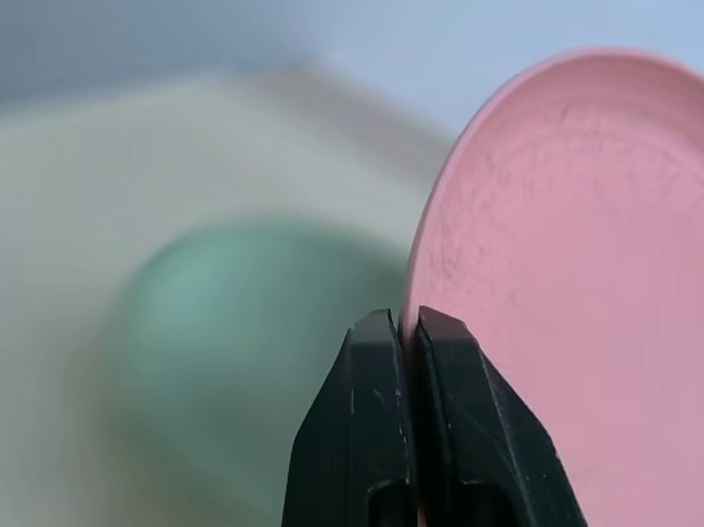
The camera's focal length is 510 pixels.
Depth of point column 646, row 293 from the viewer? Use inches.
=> 6.1
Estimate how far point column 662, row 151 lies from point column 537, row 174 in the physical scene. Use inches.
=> 2.4
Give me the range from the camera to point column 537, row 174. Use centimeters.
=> 14.3
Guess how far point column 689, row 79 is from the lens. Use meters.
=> 0.162
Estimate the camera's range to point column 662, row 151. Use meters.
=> 0.170
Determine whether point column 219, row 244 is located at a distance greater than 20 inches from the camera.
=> No.
